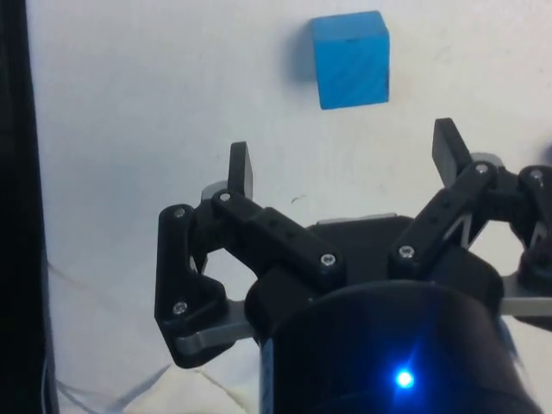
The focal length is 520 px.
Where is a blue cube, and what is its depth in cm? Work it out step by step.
Location: (351, 42)
Endpoints: (316, 64), (389, 55)
Size in the image = √((389 − 316)² + (64 − 55)²) = 74 px
Real size ≈ 4.9 cm
Distance = focal length × real size ÷ size in the image = 520 × 4.9 ÷ 74 = 34.4 cm
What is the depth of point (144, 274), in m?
0.551
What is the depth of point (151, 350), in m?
0.627
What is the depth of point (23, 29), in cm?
39.7
